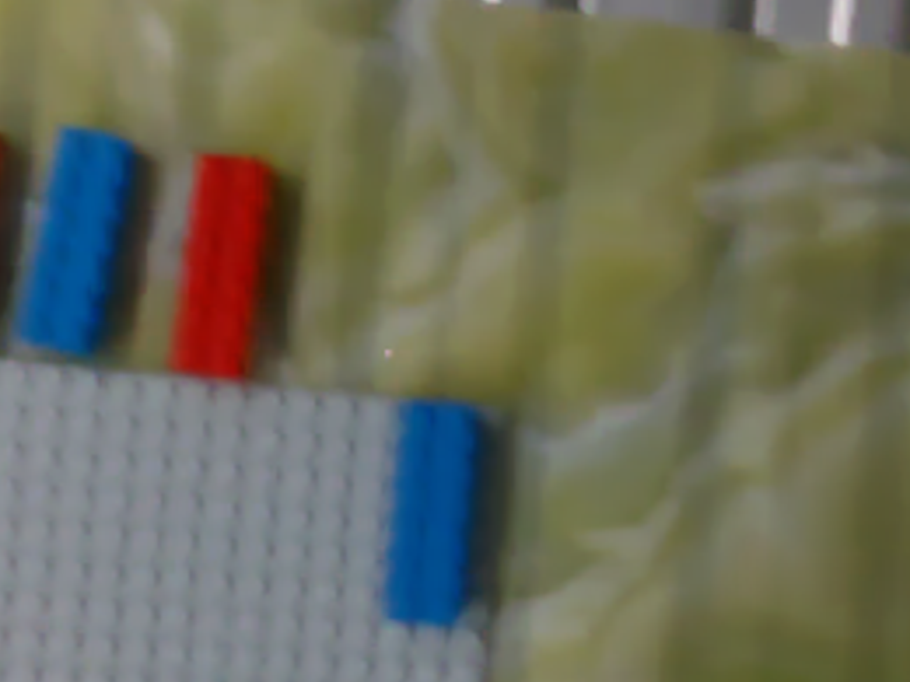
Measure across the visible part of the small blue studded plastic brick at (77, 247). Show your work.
Physical size ≈ 4.7 cm
Edges: (55, 352), (103, 133)
Size in the image = sqrt((103 - 55)^2 + (352 - 133)^2) = 224 px
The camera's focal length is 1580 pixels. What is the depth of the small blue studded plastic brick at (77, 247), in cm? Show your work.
Distance = focal length * physical size / size in the image = 1580 * 4.7 / 224 = 33.2 cm
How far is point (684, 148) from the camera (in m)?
0.352
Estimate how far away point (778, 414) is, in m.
0.351
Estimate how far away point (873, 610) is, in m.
0.351
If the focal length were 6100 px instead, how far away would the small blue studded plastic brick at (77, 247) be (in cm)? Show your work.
Distance = focal length * physical size / size in the image = 6100 * 4.7 / 224 = 128.0 cm
